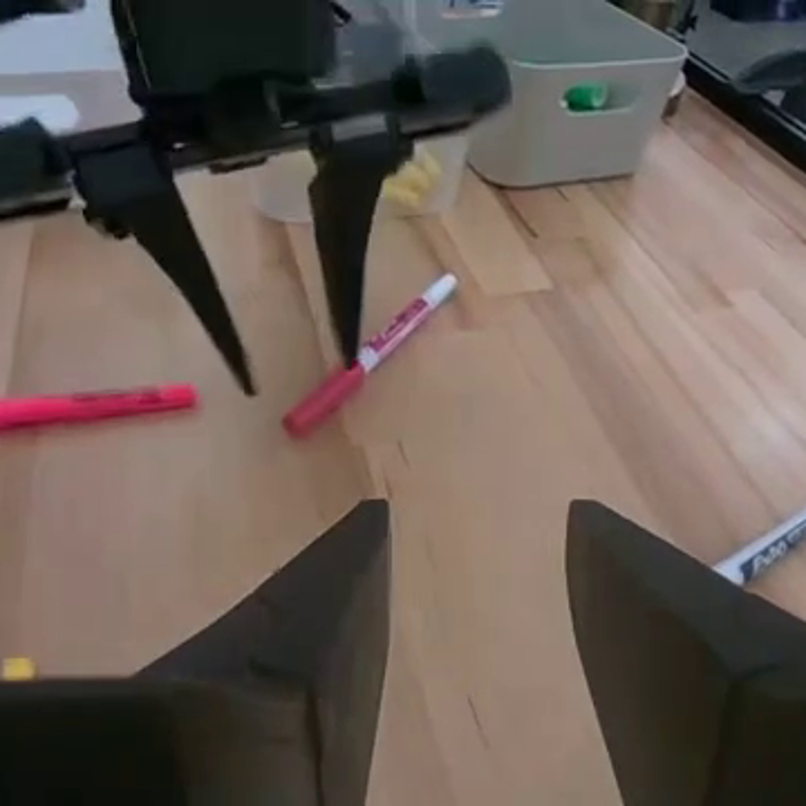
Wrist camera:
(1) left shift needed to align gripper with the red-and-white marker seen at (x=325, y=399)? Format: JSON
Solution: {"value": true}
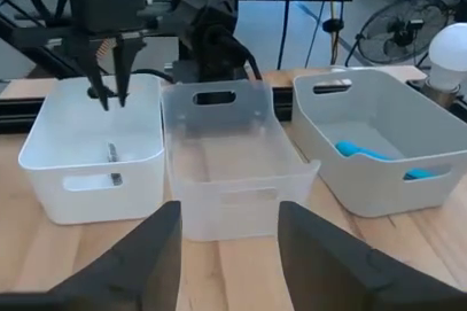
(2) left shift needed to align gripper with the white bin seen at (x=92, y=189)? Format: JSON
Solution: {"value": true}
